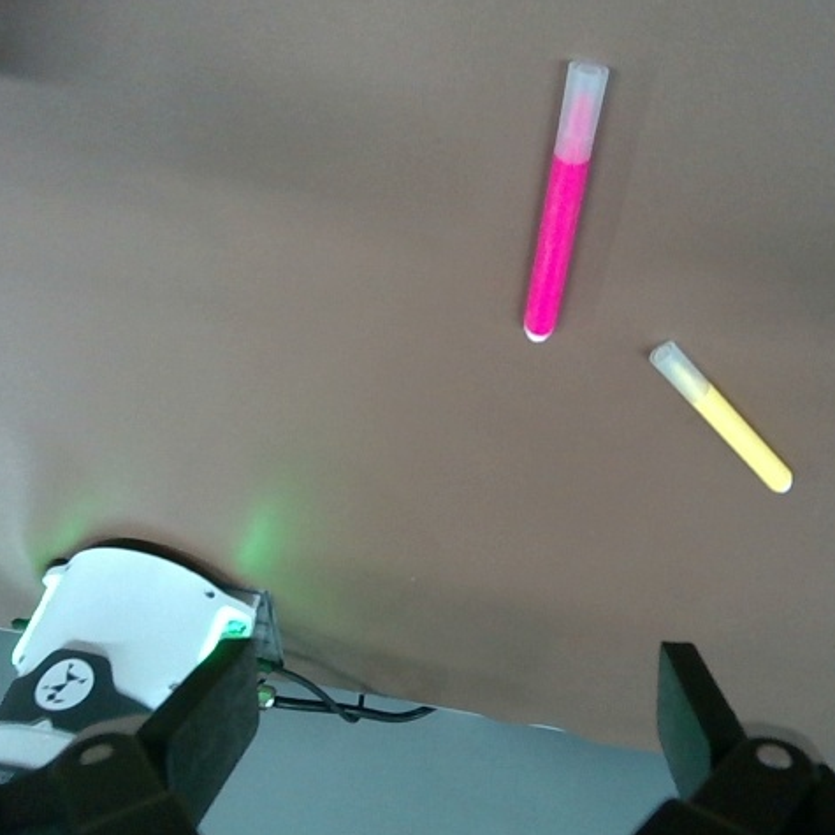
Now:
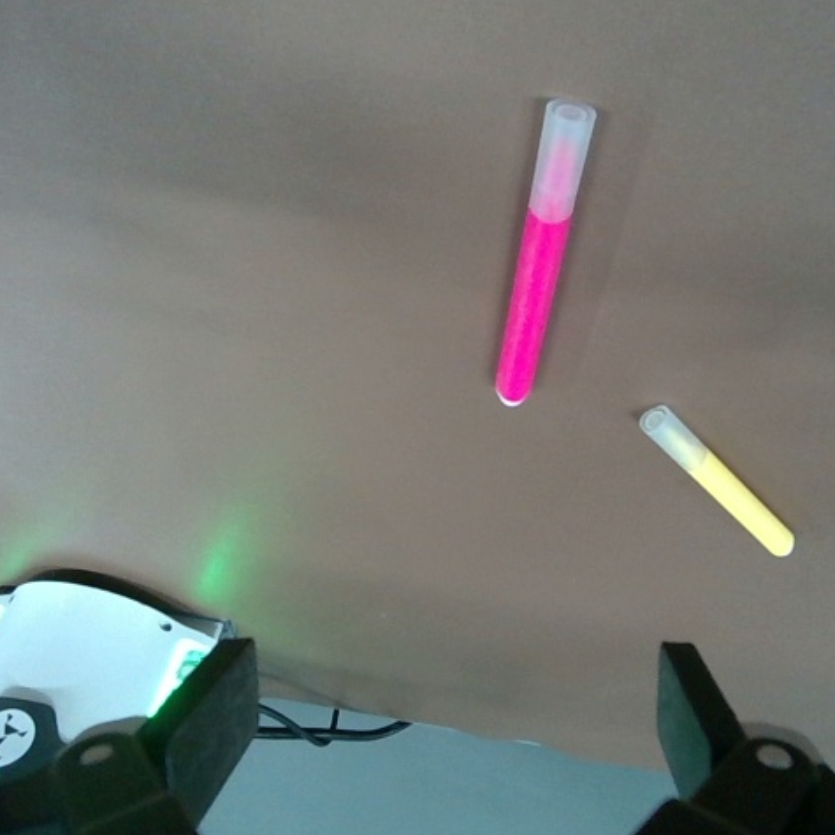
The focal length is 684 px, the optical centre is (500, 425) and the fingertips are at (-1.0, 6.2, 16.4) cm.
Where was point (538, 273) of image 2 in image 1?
[562, 212]
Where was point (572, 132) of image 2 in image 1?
[590, 85]
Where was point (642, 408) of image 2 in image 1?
[652, 345]
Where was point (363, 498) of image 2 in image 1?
[397, 452]
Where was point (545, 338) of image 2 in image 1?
[567, 275]
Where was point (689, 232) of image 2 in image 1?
[687, 175]
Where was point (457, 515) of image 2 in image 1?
[484, 462]
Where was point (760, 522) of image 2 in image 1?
[759, 457]
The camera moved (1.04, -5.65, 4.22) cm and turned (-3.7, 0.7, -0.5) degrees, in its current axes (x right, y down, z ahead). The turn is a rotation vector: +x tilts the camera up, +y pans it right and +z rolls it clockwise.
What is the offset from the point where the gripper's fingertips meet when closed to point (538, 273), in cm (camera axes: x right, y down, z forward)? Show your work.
Same point in image 1: (562, 212)
Lens distortion: small
With the camera's turn undone = (562, 212) rotated by (3.7, -0.7, 0.5) degrees = (557, 163)
Shift in y = 163 − 273 = -110 px
Pixels from centre = 163 − 425 = -262 px
Depth = (focal length × move down − pixels from centre × move ahead) / shift = (684 × (-5.65) − (-262) × 4.22) / (-110) = (-3864.6 − (-1105.64)) / (-110) = -2758.96 / (-110) = 25.1 cm
Right of the camera = (x − centre x) × depth / focal length = (538 − 500) × 25.1 / 684 = 1.4 cm
Down from the camera = (y − centre y) × depth / focal length = (273 − 425) × 25.1 / 684 = -5.6 cm
From the fingertips = (right, down, depth) − fingertips = (1.4, -5.6, 25.1) − (-1.0, 6.2, 16.4) = (2.4, -11.8, 8.7) cm
Is that point where the fingertips would close? no
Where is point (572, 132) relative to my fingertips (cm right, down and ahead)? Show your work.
Same point in image 1: (590, 85)
Lens distortion: small
With the camera's turn undone = (590, 85) rotated by (3.7, -0.7, 0.5) degrees = (588, 29)
Shift in y = 29 − 132 = -103 px
Pixels from centre = 29 − 425 = -396 px
Depth = (focal length × move down − pixels from centre × move ahead) / shift = (684 × (-5.65) − (-396) × 4.22) / (-103) = (-3864.6 − (-1671.12)) / (-103) = -2193.48 / (-103) = 21.3 cm
Right of the camera = (x − centre x) × depth / focal length = (572 − 500) × 21.3 / 684 = 2.2 cm
Down from the camera = (y − centre y) × depth / focal length = (132 − 425) × 21.3 / 684 = -9.1 cm
From the fingertips = (right, down, depth) − fingertips = (2.2, -9.1, 21.3) − (-1.0, 6.2, 16.4) = (3.2, -15.3, 4.9) cm
Is that point where the fingertips would close? no
